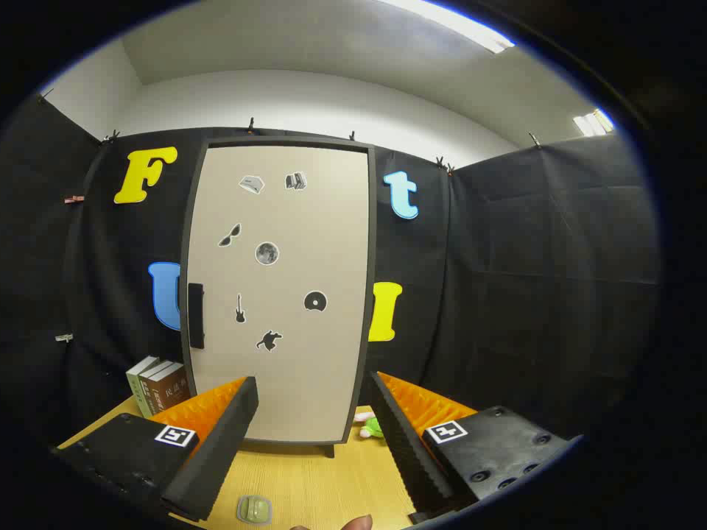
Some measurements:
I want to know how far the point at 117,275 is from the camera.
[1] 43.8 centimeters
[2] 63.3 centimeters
[2]

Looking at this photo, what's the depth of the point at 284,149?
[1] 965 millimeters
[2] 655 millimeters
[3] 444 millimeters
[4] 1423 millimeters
[3]

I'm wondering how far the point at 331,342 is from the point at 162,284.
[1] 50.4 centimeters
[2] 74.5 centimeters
[2]

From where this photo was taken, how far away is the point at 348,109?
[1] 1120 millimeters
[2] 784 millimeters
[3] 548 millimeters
[1]

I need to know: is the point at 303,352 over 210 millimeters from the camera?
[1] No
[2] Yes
[2]

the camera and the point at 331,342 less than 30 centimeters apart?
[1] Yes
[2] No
[2]

